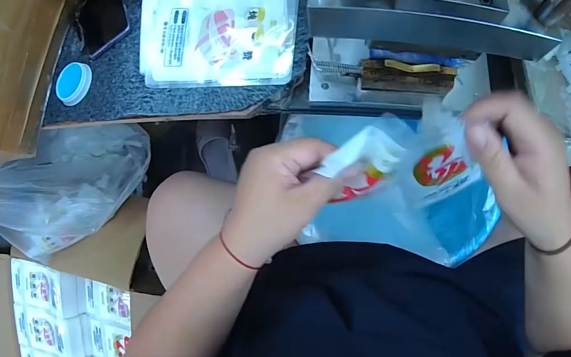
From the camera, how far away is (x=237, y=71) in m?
0.409

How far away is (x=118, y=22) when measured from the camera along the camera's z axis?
485mm

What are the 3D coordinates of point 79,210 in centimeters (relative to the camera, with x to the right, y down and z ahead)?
(-43.4, 5.9, 64.2)

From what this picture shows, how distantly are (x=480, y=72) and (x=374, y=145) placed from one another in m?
0.222

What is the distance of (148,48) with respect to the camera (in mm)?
401

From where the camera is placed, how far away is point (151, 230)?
0.506m

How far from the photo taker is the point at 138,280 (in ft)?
2.349

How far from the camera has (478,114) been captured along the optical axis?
0.207 m

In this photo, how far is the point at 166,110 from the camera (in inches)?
16.19

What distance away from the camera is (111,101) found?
16.91 inches

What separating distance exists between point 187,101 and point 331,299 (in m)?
0.285

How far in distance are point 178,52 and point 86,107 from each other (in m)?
0.160

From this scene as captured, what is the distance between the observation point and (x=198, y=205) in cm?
48.7

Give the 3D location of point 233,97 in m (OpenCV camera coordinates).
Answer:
(-0.063, -0.095, 0.404)

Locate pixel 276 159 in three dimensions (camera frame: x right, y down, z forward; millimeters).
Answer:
(-7, -15, 289)
